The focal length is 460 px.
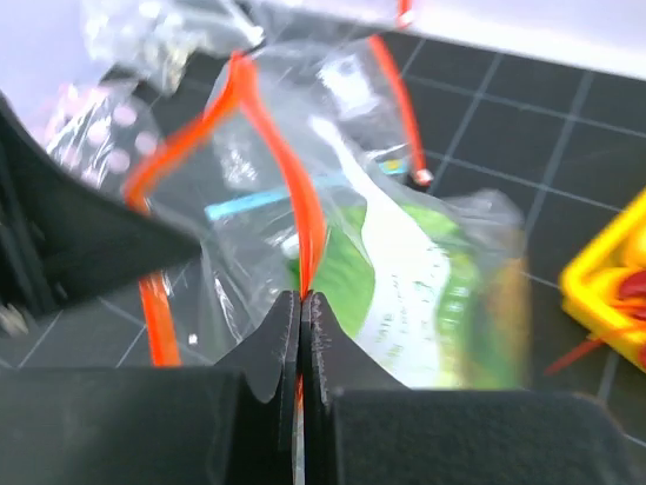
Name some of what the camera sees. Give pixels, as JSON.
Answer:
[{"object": "white label", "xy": [403, 272]}, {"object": "zipper", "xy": [285, 190]}]

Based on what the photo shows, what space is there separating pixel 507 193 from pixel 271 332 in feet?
1.495

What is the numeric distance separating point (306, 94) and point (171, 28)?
0.251m

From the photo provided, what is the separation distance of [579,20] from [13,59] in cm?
74.6

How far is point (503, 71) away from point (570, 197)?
0.198m

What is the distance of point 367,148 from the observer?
515 millimetres

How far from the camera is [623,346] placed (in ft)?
1.263

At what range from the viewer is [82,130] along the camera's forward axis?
1.744 ft

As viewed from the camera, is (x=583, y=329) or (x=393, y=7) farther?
(x=393, y=7)

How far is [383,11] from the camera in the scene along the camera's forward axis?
64.0cm

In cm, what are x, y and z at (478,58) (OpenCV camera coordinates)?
(20.2, -23.9, 60.3)

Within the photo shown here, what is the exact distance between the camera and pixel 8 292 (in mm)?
179

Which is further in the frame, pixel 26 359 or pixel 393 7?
pixel 393 7

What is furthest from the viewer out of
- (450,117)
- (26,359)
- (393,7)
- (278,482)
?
(393,7)

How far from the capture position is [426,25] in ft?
2.107

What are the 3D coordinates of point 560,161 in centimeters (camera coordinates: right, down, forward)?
(26.1, -8.8, 51.1)

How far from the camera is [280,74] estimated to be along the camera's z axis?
58.5 centimetres

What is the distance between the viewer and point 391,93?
57.8 cm
